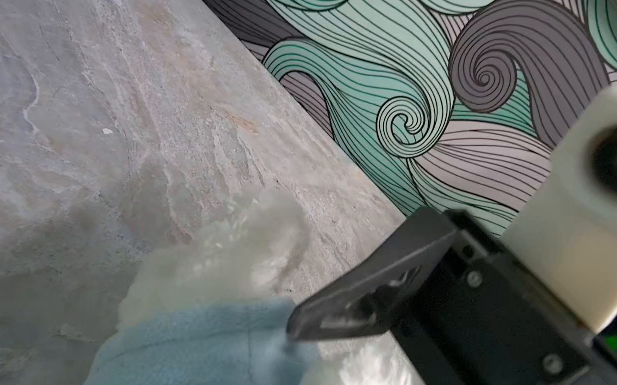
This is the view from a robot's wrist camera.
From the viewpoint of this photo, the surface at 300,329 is four inches away.
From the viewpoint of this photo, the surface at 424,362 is six inches away.
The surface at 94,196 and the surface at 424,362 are twelve inches apart.
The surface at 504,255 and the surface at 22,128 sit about fifteen inches from each other.
